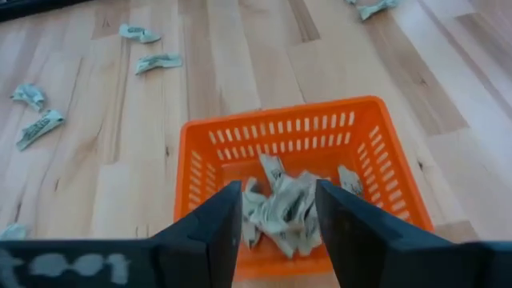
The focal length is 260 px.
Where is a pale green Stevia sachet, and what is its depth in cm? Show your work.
Pixel: (52, 119)
Endpoints: (16, 143), (59, 113)
Size in pixels = sqrt((59 - 16)^2 + (143 - 113)^2) = 52 px
True size ≈ 5.7 cm
Distance = focal length * true size / size in pixels = 260 * 5.7 / 52 = 28.5 cm
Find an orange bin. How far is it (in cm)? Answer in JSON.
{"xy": [326, 135], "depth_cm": 21.8}
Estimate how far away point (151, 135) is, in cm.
27.4
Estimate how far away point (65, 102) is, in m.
0.317
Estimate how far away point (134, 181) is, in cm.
25.0
